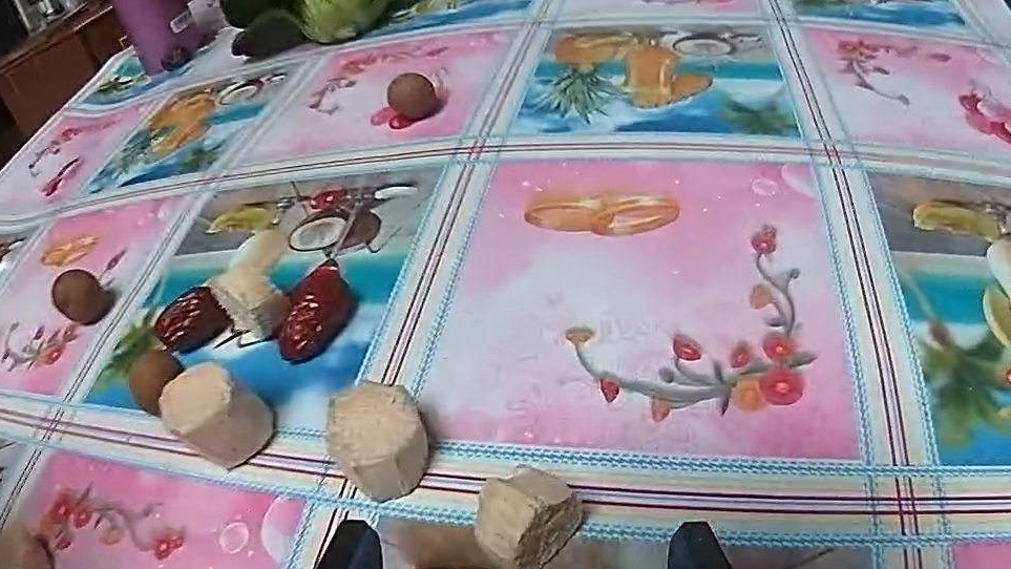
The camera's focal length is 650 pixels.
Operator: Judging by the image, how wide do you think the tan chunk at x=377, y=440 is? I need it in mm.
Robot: 25 millimeters
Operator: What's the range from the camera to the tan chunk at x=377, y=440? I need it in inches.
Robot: 6.1 inches
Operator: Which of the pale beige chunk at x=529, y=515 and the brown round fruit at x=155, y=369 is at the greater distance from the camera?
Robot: The brown round fruit
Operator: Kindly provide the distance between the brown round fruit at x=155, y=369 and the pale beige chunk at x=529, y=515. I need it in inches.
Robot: 5.3 inches
